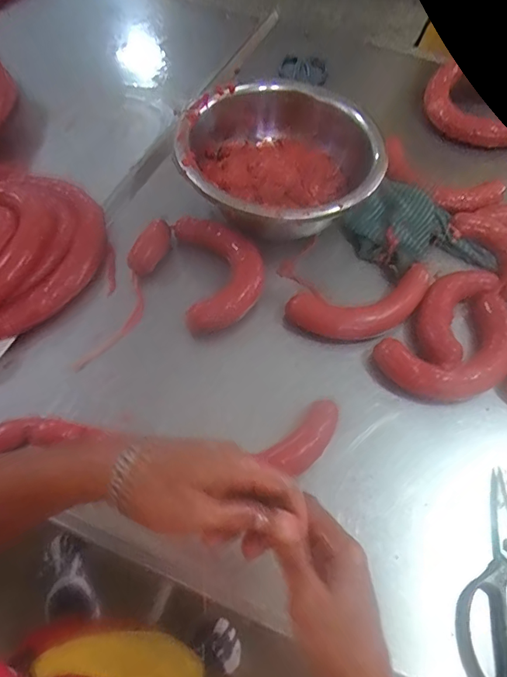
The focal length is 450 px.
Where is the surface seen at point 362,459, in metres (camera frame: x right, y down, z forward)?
(0.123, 0.137, 0.514)

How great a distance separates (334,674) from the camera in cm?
27.4

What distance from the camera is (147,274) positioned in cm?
61.9

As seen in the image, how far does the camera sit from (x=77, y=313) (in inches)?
23.41

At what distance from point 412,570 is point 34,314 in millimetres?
524

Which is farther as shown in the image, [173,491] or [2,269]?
[2,269]

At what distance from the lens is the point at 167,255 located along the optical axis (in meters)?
0.63

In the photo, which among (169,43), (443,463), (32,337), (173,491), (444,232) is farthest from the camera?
(169,43)

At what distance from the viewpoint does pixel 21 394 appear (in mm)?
537

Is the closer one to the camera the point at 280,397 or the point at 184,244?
the point at 280,397

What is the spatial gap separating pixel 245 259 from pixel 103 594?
3.145ft

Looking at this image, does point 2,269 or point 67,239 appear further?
point 67,239

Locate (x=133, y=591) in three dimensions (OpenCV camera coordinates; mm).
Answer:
(-287, 606, 1087)

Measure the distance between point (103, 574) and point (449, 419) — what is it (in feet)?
3.13

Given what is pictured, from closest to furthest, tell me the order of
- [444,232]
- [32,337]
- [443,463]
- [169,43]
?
[443,463] → [32,337] → [444,232] → [169,43]

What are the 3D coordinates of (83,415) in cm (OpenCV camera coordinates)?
(-19.7, 8.9, 52.7)

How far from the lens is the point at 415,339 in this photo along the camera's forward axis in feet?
1.95

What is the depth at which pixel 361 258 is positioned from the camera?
0.66m

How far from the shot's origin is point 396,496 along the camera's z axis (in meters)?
0.49

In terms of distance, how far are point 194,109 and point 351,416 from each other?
0.47 metres

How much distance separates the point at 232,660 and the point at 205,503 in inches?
37.74

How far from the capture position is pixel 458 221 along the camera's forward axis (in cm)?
66.4

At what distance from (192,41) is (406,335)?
92.7cm
